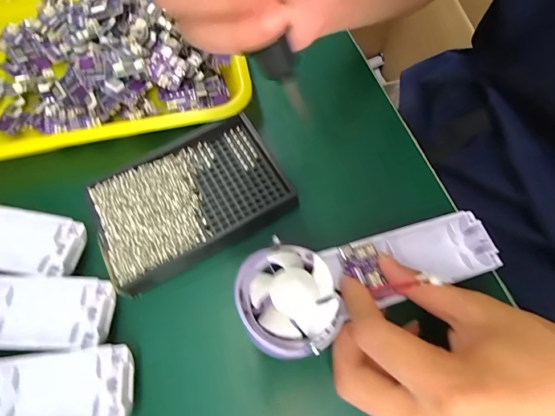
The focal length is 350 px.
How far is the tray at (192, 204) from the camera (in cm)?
26.6
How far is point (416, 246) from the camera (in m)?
0.210
